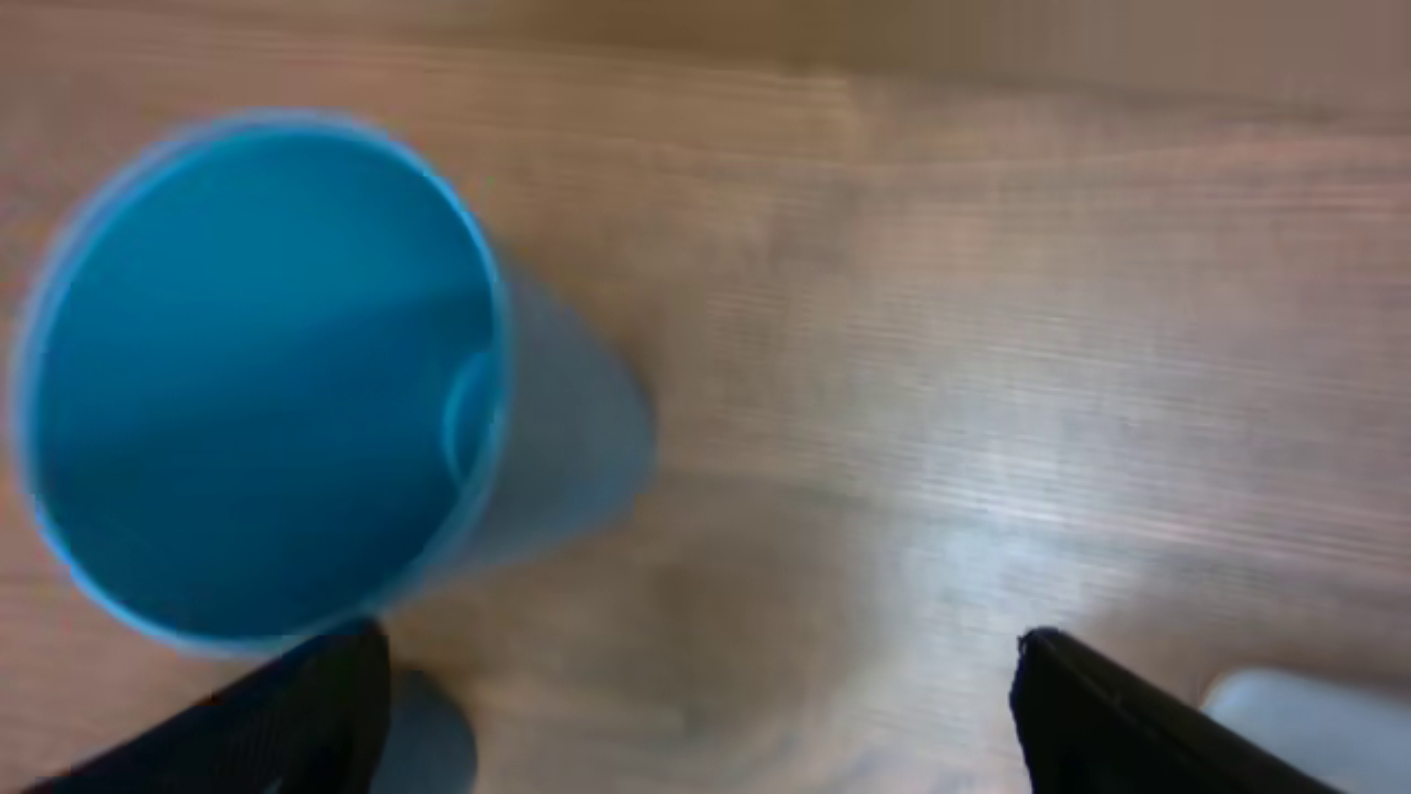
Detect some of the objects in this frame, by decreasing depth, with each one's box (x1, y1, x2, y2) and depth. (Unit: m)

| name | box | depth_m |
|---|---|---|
| white plastic object | [1204, 668, 1411, 794] | 0.237 |
| blue cup | [15, 112, 653, 651] | 0.178 |

